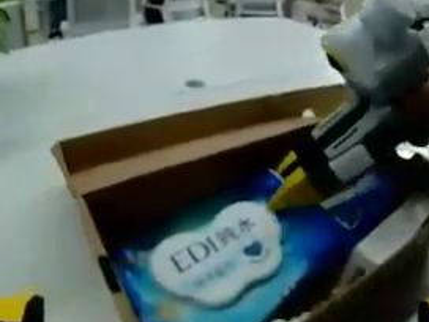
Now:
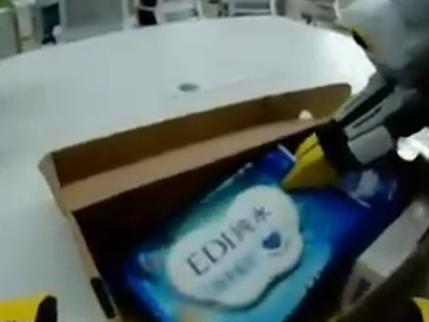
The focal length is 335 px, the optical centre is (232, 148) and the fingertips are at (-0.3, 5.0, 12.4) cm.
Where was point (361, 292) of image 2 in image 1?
[357, 277]
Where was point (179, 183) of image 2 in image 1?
[184, 175]
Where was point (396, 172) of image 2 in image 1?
[391, 173]
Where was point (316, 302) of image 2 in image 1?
[294, 304]
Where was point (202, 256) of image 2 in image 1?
[186, 255]
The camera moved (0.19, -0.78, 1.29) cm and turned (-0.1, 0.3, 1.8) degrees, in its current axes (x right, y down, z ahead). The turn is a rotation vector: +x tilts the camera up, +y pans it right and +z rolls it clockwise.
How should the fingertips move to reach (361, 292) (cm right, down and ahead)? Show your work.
Same point in image 1: (357, 277)
Lens distortion: too large to triangulate
Depth by eye ≈ 21.8 cm
Right of the camera ≈ 9.6 cm
Down from the camera ≈ 10.7 cm
Offset = (right, down, depth) - fingertips = (9.6, 10.7, 21.8) - (-0.3, 5.0, 12.4) = (9.9, 5.7, 9.4) cm
Would closing now pinch that exact spot? no
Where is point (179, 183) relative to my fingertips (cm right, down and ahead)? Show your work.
Same point in image 1: (184, 175)
Lens distortion: small
Corrected for the turn = (184, 175) rotated by (0.1, -0.3, -1.8) degrees = (183, 176)
Shift in y = 176 - 183 = -7 px, too small to triangulate
Depth by eye ≈ 25.6 cm
Right of the camera = (x - centre x) × depth / focal length = (179 - 232) × 25.6 / 335 = -4.1 cm
Down from the camera = (y - centre y) × depth / focal length = (183 - 148) × 25.6 / 335 = 2.7 cm
Offset = (right, down, depth) - fingertips = (-4.1, 2.7, 25.6) - (-0.3, 5.0, 12.4) = (-3.8, -2.3, 13.2) cm
Would closing now pinch that exact spot? no
